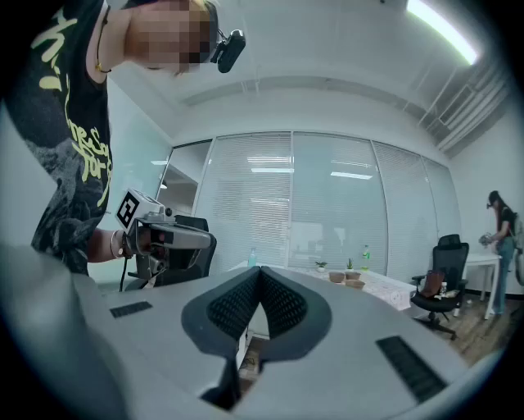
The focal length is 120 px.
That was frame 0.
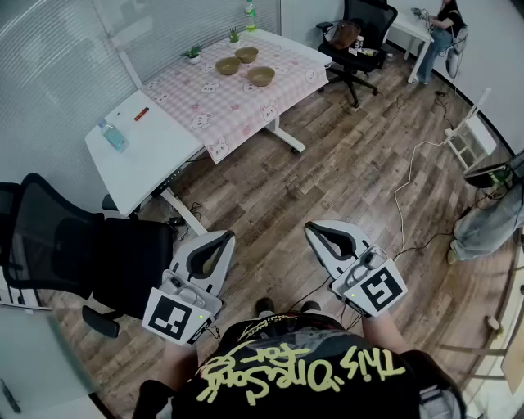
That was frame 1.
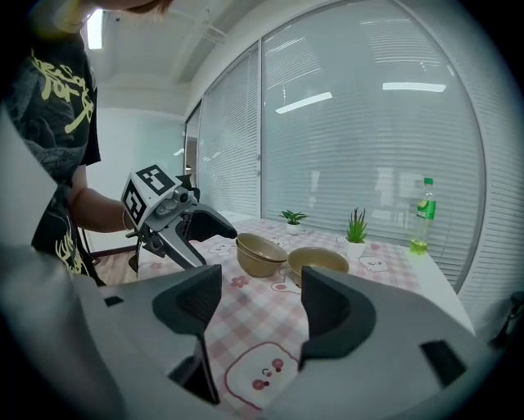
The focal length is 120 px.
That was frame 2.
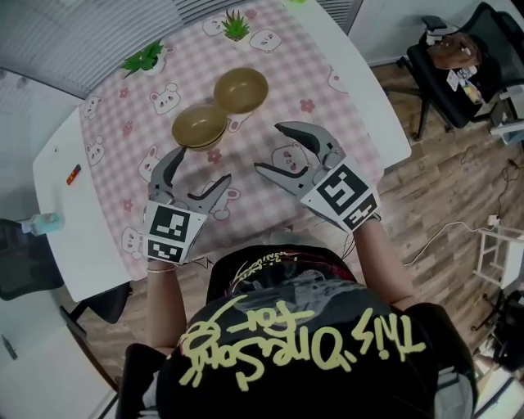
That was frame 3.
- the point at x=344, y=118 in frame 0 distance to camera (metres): 1.36
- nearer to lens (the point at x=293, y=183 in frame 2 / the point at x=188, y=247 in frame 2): point at x=188, y=247 in frame 2
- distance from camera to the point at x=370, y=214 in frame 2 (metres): 0.40
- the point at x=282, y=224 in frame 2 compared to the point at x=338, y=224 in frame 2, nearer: point at x=338, y=224 in frame 2
